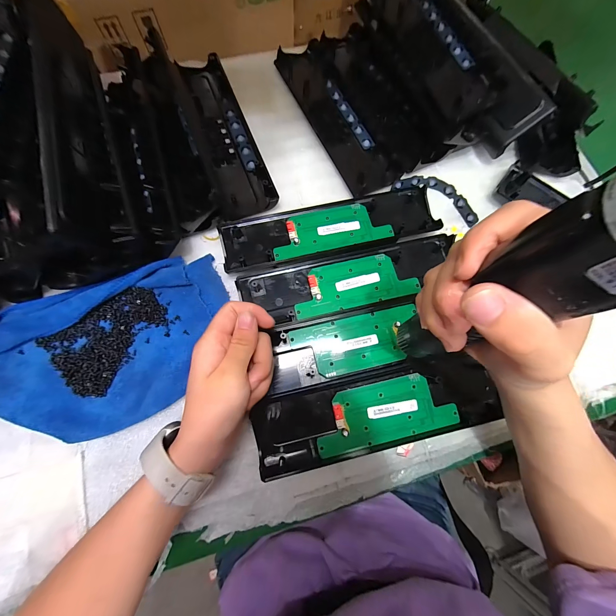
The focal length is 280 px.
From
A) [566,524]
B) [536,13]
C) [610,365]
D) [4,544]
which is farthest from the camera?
[536,13]

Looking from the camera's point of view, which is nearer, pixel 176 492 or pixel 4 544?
pixel 176 492

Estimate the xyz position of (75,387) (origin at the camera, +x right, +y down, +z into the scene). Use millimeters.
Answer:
(-222, 76, 271)

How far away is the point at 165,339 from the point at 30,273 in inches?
5.14

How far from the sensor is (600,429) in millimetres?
722

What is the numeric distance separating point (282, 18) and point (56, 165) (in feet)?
2.884

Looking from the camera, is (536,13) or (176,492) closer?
(176,492)

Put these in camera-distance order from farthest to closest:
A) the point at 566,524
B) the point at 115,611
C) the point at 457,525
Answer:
1. the point at 457,525
2. the point at 566,524
3. the point at 115,611

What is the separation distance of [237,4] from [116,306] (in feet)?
2.807

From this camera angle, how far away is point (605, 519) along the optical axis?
0.202 meters

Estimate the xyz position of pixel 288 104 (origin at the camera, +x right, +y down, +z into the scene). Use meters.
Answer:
(-0.026, -0.275, 0.383)

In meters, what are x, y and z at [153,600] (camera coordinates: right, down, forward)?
(-0.438, 0.830, 0.804)

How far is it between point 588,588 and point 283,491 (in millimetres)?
235

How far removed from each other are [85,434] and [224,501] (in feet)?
0.459

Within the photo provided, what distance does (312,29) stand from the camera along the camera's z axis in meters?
0.849

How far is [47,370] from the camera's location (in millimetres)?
277

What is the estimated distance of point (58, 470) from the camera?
10.12 inches

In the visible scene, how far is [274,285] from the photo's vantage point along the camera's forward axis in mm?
314

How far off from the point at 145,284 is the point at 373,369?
0.834 ft

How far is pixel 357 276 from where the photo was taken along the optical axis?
0.312 meters

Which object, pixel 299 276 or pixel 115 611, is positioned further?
pixel 299 276

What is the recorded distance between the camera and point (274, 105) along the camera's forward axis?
1.240 ft

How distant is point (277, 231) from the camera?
1.094 ft
